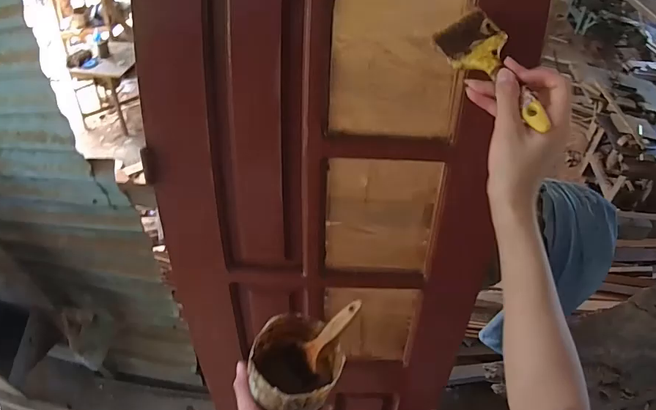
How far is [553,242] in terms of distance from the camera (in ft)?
3.138

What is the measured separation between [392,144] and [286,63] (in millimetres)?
187

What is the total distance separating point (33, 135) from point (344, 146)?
736mm

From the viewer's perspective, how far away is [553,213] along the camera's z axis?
3.103 feet

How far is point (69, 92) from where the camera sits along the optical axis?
3.423 metres

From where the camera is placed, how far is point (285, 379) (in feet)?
2.003

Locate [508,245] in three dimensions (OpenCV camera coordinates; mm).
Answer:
(174, 41, 411)

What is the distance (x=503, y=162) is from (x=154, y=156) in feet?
1.534

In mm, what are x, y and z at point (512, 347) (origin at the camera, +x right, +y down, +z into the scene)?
(188, 150, 422)

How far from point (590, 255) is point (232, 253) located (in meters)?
0.825

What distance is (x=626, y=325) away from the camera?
1174 mm

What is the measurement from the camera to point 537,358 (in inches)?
15.80

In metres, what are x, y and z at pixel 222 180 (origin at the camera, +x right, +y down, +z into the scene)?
(-0.156, -0.035, 0.654)

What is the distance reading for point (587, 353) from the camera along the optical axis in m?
1.261

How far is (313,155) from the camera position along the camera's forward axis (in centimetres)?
61.6

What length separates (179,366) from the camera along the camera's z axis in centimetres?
165.9

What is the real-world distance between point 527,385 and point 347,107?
419 mm
